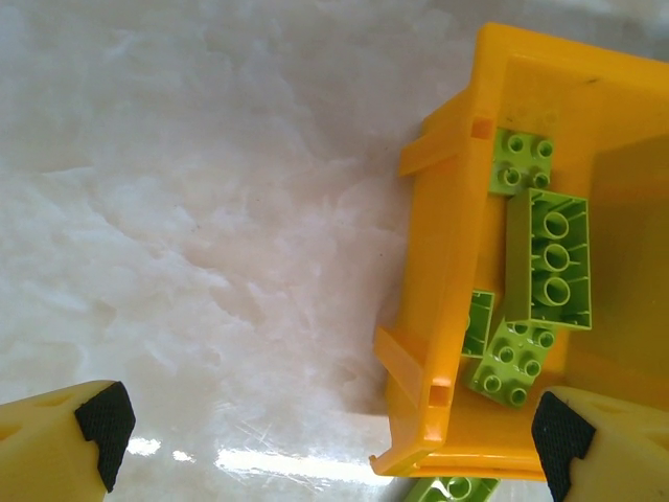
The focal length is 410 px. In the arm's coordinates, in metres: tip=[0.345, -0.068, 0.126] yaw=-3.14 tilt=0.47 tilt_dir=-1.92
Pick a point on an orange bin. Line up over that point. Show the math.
Orange bin: pixel (596, 99)
Going straight down, the gripper lands at: (290, 319)
Offset right in the picture ≈ 0.111 m
Offset up in the picture ≈ 0.093 m
Picture right, in the arm's axes = (cos(yaw), sin(yaw)) = (cos(-3.14), sin(-3.14)) = (-1.000, -0.002)
Picture up, in the arm's axes = (-sin(yaw), cos(yaw)) = (0.002, -1.000)
Move = offset right × picture right + offset up × picture up = 0.111 × (-1.000, -0.002) + 0.093 × (0.002, -1.000) = (-0.111, -0.093) m
New position = tip + move = (0.345, -0.068) + (-0.111, -0.093) = (0.234, -0.161) m
Length of the move = √((-0.111)² + (-0.093)²) = 0.145 m
Lined up before moving (within 0.02 m)? 0.145 ≥ 0.02, so no
